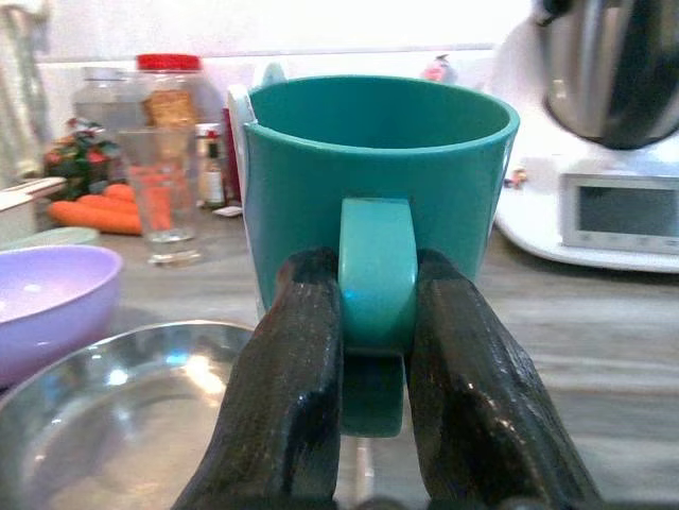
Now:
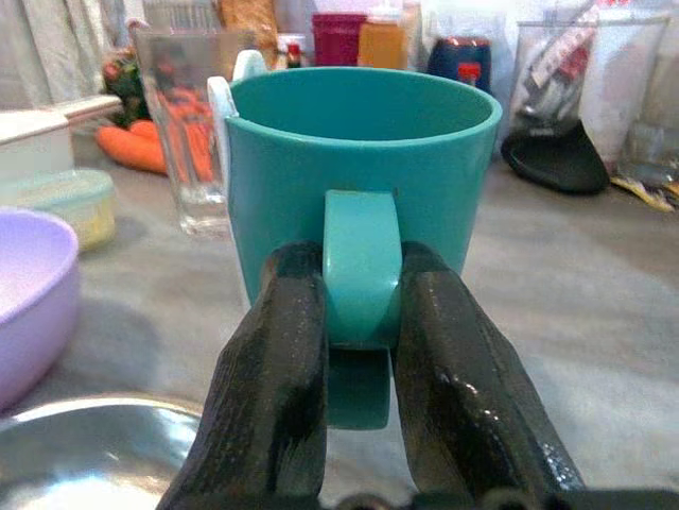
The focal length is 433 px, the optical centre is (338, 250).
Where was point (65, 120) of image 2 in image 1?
[29, 197]
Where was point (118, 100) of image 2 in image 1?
[64, 179]
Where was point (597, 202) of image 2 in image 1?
hidden
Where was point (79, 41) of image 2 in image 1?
[3, 135]
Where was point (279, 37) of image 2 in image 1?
[199, 126]
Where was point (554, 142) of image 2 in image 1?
hidden
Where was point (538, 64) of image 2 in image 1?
hidden
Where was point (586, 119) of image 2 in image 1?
hidden
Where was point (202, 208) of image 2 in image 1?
[166, 246]
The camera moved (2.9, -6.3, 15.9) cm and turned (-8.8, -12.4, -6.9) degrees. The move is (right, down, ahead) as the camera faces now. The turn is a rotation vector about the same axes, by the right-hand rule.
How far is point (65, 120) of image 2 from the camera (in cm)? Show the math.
Match in image 1: (29, 197)
Lens distortion: small
Without the rotation = (29, 197) rotated by (8.8, 12.4, 6.9) degrees = (157, 109)
Shift in x = 157 - 65 = 92 px
Pixels from centre = 157 - 338 = -181 px
Depth = (focal length * move right - pixels from centre * move ahead) / shift = (433 * 2.9 - (-181) * 15.9) / 92 = (1255.7 - (-2877.9)) / 92 = 4133.6 / 92 = 44.9 cm
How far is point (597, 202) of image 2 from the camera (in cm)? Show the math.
Match in image 1: hidden, so can't triangulate
Estimated depth ~ 40.8 cm
